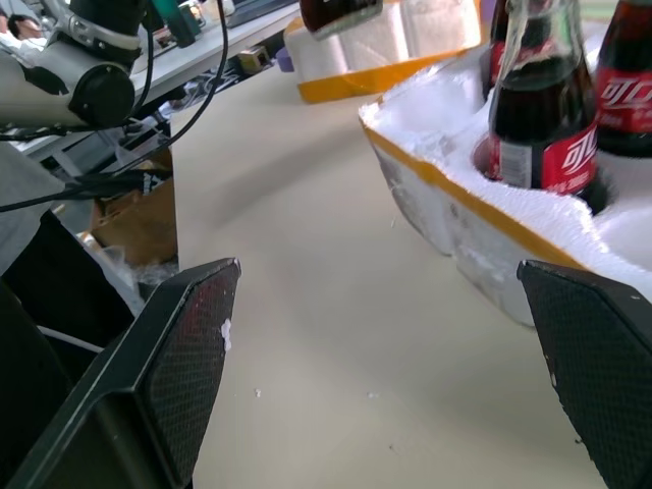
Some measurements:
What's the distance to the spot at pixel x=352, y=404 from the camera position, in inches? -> 9.6 in.
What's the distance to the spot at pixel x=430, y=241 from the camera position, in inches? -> 11.8 in.
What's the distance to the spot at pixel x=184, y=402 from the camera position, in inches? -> 2.7 in.
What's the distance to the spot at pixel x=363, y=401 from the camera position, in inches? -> 9.6 in.
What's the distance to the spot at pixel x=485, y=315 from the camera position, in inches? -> 9.9 in.
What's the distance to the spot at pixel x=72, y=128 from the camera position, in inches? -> 15.1 in.
